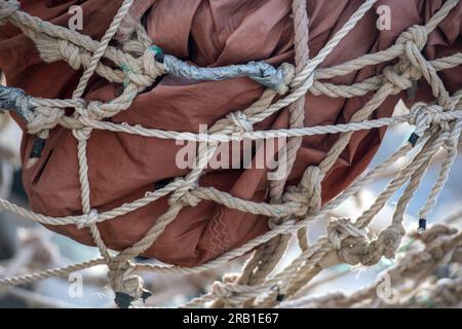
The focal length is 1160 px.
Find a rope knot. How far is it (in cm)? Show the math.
Position in the image: (126, 284)
Edge pixels: (115, 262), (135, 300)
Apparent size = sqrt((135 - 115)^2 + (300 - 262)^2) = 43 px
Real size: about 8.0 cm
Depth = focal length * real size / apparent size = 1160 * 8.0 / 43 = 215.8 cm
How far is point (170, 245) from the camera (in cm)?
211.1
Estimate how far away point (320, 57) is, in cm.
198.6
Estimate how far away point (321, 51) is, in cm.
199.0
